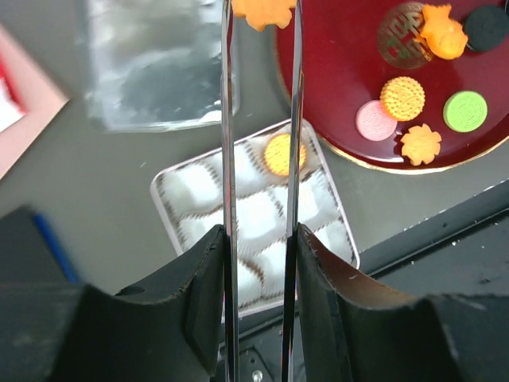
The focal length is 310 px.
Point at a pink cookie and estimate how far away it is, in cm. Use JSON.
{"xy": [375, 125], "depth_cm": 35.2}
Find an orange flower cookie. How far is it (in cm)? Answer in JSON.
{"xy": [421, 142], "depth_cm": 34.3}
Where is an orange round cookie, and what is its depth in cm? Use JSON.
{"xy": [402, 95], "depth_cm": 33.7}
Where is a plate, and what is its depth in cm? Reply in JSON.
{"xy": [361, 44], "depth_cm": 34.8}
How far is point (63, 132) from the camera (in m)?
0.395
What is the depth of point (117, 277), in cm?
41.5
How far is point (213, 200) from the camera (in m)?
0.367
